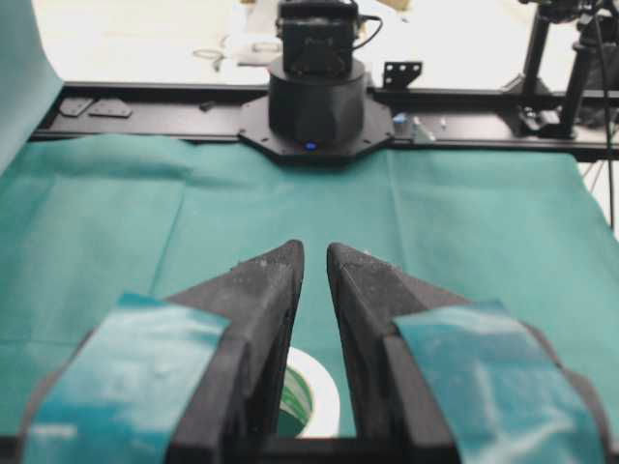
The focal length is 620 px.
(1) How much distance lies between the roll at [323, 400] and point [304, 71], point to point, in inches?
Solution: 17.3 in
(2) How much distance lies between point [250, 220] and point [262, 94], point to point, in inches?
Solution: 11.6 in
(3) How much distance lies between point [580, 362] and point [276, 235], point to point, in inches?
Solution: 12.2 in
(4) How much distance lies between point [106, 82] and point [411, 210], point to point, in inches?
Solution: 20.4 in
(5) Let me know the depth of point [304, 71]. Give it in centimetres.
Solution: 72.4 cm
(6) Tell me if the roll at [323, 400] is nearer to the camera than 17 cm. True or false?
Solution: false
